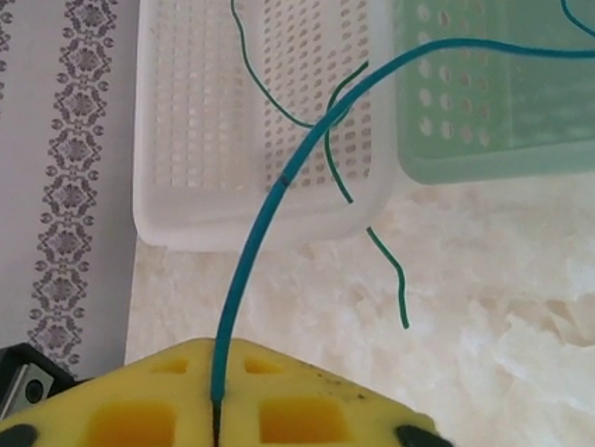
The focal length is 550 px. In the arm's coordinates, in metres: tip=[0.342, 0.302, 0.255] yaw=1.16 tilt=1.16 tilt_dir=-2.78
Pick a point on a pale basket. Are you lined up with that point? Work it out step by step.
Pale basket: pixel (468, 95)
Going straight down, the gripper lands: right of the picture
Offset right in the picture ≈ -0.071 m
Offset up in the picture ≈ 0.114 m
Picture right, in the arm's axes = (cos(yaw), sin(yaw)) = (cos(1.16), sin(1.16)) = (0.399, 0.917)
Picture up, in the arm's axes = (-sin(yaw), cos(yaw)) = (-0.917, 0.399)
Move = offset right × picture right + offset up × picture up = -0.071 × (0.399, 0.917) + 0.114 × (-0.917, 0.399) = (-0.133, -0.020) m
New position = tip + move = (0.342, 0.302) + (-0.133, -0.020) = (0.209, 0.282) m
Length of the move = √((-0.133)² + (-0.020)²) = 0.134 m
Lined up (within 0.02 m)? 0.134 ≥ 0.02, so no
